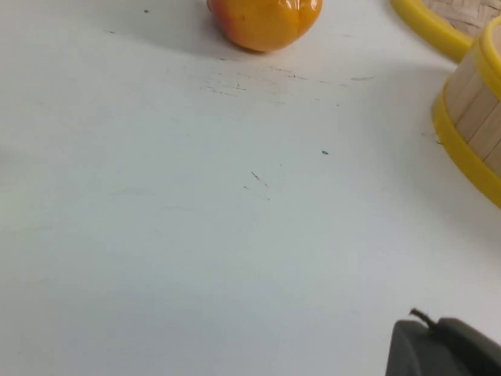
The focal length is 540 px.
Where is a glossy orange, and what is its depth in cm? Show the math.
Position in the image: (262, 25)
Opposite edges: (218, 25), (311, 25)
Apparent size = 311 − 218 = 93 px
Actual size ≈ 6.7 cm
Depth = focal length × actual size / apparent size = 540 × 6.7 / 93 = 38.9 cm
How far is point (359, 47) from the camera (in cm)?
47.2
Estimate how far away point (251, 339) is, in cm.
23.7
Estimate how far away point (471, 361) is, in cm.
9.8
